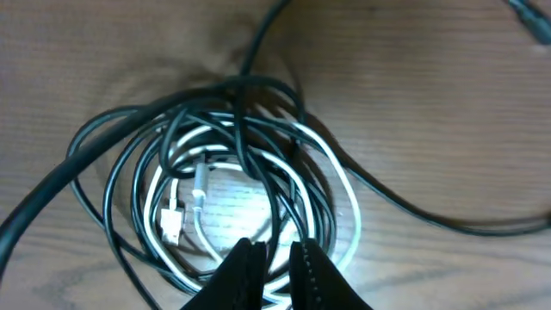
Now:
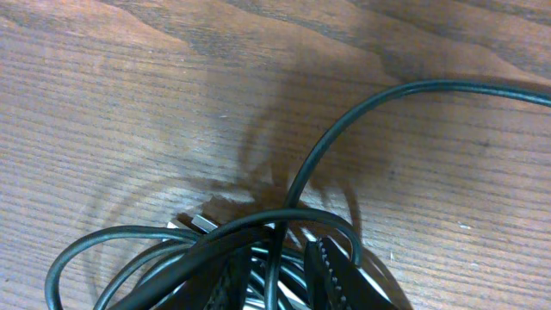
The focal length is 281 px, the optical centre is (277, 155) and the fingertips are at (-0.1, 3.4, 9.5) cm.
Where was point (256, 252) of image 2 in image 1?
[223, 117]
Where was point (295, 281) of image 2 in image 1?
[261, 137]
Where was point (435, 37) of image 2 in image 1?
out of view
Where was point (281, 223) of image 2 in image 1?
[240, 88]
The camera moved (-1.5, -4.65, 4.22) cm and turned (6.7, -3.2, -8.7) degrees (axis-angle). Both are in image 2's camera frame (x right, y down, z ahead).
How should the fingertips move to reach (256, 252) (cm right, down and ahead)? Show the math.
In image 1: (223, 117)
Lens distortion: small
With the camera's turn undone = (223, 117) rotated by (-6.7, 3.2, 8.7) degrees = (243, 144)
Shift in y = 144 - 252 = -108 px
Pixels from centre = 144 - 155 = -11 px
Depth = (focal length * move down - pixels from centre * move ahead) / shift = (281 * (-4.65) - (-11) * 4.22) / (-108) = (-1306.65 - (-46.42)) / (-108) = -1260.23 / (-108) = 11.7 cm
Right of the camera = (x - centre x) * depth / focal length = (256 - 277) * 11.7 / 281 = -0.9 cm
Down from the camera = (y - centre y) * depth / focal length = (252 - 155) * 11.7 / 281 = 4.0 cm
Offset = (right, down, depth) - fingertips = (-0.9, 4.0, 11.7) - (-0.1, 3.4, 9.5) = (-0.8, 0.6, 2.2) cm
Would closing now pinch that exact spot? no
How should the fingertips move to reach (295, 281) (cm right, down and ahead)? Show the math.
In image 1: (261, 137)
Lens distortion: small
With the camera's turn undone = (261, 137) rotated by (-6.7, 3.2, 8.7) degrees = (277, 169)
Shift in y = 169 - 281 = -112 px
Pixels from centre = 169 - 155 = 14 px
Depth = (focal length * move down - pixels from centre * move ahead) / shift = (281 * (-4.65) - 14 * 4.22) / (-112) = (-1306.65 - 59.08) / (-112) = -1365.73 / (-112) = 12.2 cm
Right of the camera = (x - centre x) * depth / focal length = (295 - 277) * 12.2 / 281 = 0.8 cm
Down from the camera = (y - centre y) * depth / focal length = (281 - 155) * 12.2 / 281 = 5.5 cm
Offset = (right, down, depth) - fingertips = (0.8, 5.5, 12.2) - (-0.1, 3.4, 9.5) = (0.9, 2.1, 2.7) cm
Would closing now pinch that exact spot? no
